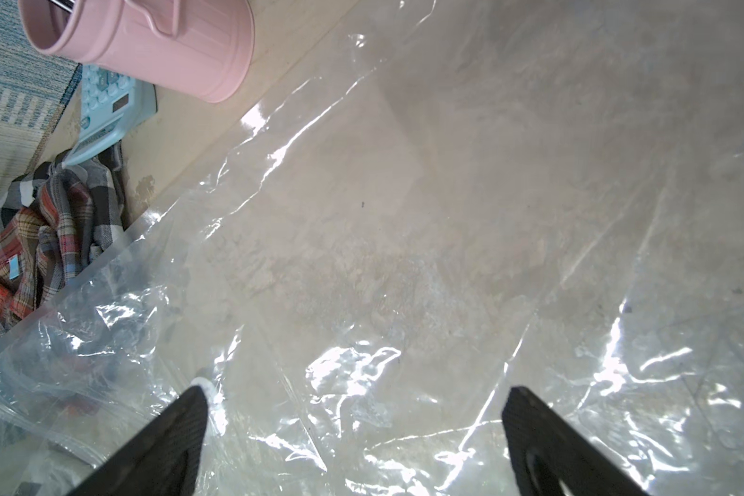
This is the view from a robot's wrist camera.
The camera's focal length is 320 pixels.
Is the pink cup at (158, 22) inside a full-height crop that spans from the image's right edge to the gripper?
No

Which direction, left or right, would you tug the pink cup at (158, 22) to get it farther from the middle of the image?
Left

